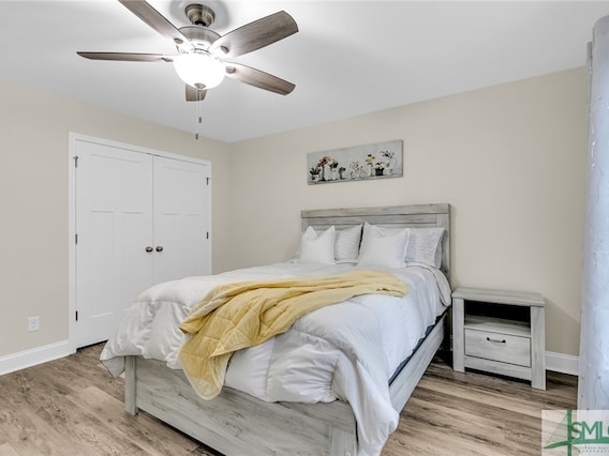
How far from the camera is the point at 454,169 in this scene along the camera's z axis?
115 inches

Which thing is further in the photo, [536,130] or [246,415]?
[536,130]

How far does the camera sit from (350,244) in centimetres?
315

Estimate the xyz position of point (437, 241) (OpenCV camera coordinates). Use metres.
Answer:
(1.19, 0.12, 2.79)

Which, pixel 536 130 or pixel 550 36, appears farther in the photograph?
pixel 536 130

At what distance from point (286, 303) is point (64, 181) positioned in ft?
9.06

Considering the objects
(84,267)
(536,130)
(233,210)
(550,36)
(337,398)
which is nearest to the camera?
(337,398)

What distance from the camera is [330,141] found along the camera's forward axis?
3668 mm

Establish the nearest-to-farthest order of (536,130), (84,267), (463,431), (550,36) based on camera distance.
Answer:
(463,431) → (550,36) → (536,130) → (84,267)

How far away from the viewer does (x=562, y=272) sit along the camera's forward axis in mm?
2445

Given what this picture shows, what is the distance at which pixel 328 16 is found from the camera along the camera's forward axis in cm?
187

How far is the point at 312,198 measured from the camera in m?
3.82

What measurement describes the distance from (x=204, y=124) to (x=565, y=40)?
3387 millimetres

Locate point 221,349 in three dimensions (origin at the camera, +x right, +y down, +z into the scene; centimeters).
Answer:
(-36, 53, 139)

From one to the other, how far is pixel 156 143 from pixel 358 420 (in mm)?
3589

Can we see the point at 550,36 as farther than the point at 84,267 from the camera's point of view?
No

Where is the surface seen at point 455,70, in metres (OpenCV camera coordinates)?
(1.19, -1.25, 2.48)

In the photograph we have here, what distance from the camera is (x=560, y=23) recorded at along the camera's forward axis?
1.92 metres

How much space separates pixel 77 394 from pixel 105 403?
0.97 ft

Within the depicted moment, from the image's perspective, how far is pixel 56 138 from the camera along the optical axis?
9.66 feet

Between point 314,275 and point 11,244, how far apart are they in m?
2.54

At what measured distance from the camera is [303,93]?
2.92 m

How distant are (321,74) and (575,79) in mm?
1965
